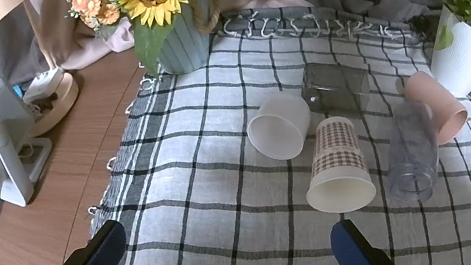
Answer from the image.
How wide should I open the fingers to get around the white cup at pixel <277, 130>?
6.4 cm.
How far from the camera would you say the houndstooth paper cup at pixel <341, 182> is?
21.9 cm.
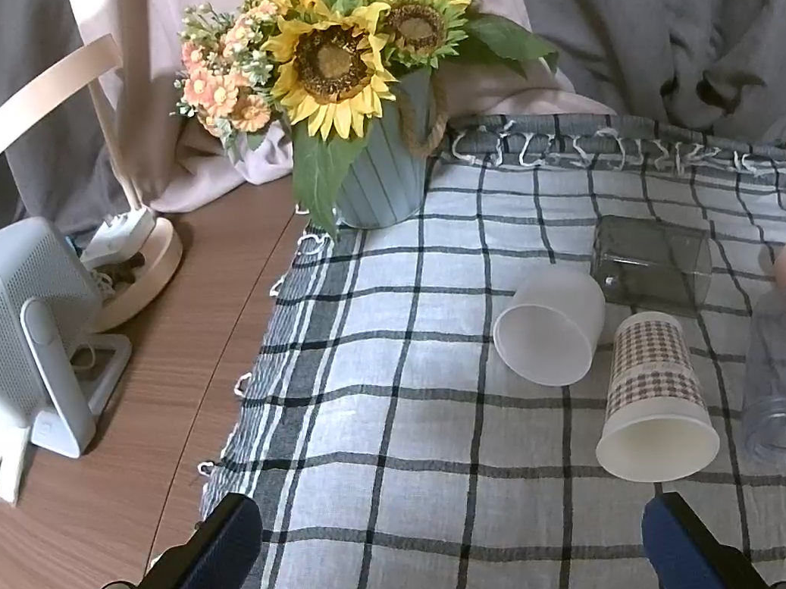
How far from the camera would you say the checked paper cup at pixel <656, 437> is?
24.2 cm.
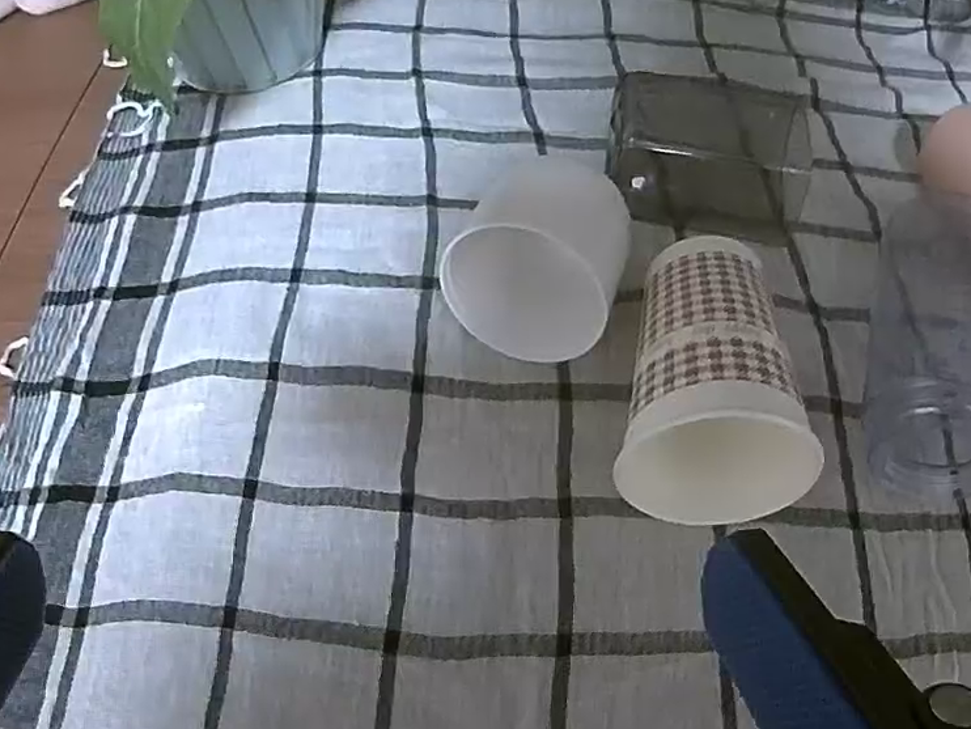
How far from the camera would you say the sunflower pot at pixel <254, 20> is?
42.7 cm.
